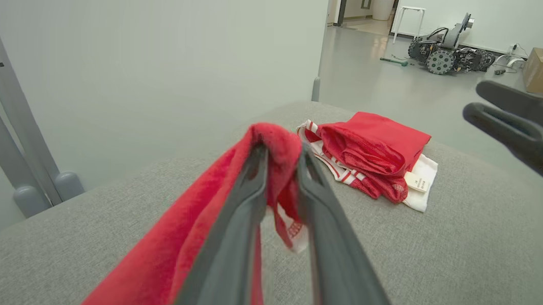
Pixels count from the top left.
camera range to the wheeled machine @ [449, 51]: 2343 mm.
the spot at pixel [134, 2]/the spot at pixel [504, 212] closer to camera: The spot at pixel [504, 212].
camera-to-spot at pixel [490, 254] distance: 265 mm.
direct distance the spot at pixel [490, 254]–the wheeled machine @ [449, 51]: 2817 mm.
